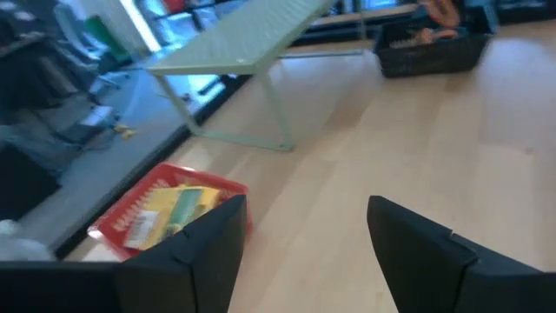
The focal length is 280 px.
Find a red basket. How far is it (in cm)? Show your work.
Position in the image: (165, 213)
Edge pixels: (95, 239), (211, 175)
Apparent size = sqrt((211 - 95)**2 + (239 - 175)**2) = 132 px
Actual size ~ 14.4 cm
Distance = focal length * actual size / apparent size = 280 * 14.4 / 132 = 30.5 cm
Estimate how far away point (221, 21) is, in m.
0.504
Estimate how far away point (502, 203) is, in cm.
24.7
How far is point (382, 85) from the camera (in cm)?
44.6
